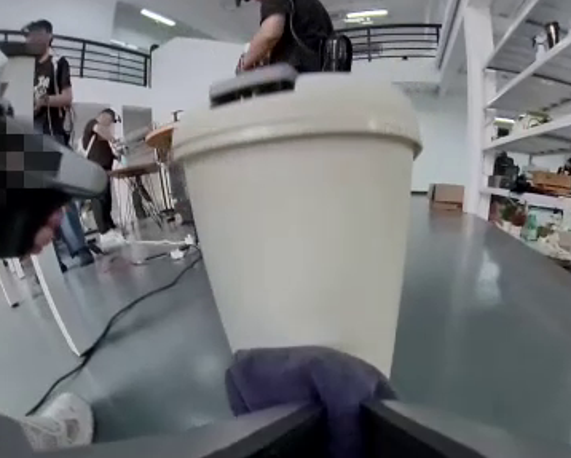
Q1. Estimate the distance between the camera and the point at 501,415.
A1. 8.0 in.

Q2. what depth is the point at 515,369 at
A2. 10.9 in.

Q3. Camera distance of the point at 193,249?
A3. 57.9 in.

Q4. How far off is the point at 211,160 from whoever took this picture?
A4. 7.0 in.

